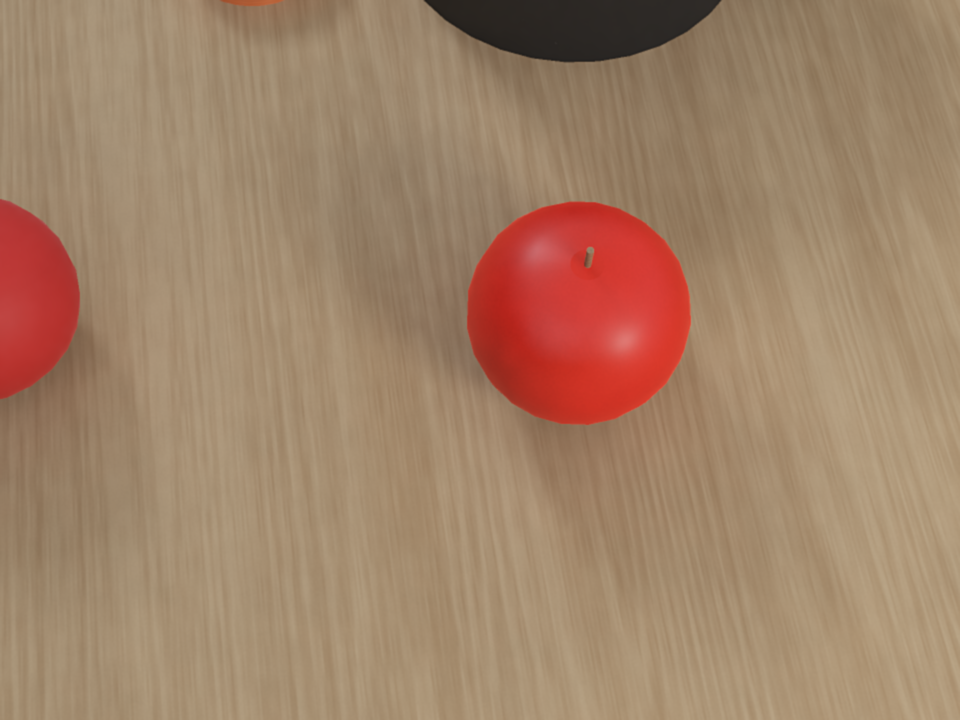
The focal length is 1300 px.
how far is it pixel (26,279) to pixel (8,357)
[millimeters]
approx. 28 mm
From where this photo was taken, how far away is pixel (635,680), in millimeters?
approx. 458 mm
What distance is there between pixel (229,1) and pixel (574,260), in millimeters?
approx. 230 mm
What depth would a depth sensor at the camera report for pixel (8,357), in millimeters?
approx. 451 mm
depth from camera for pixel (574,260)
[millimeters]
approx. 440 mm
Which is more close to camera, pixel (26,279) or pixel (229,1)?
pixel (26,279)
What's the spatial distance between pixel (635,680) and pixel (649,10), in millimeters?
approx. 270 mm
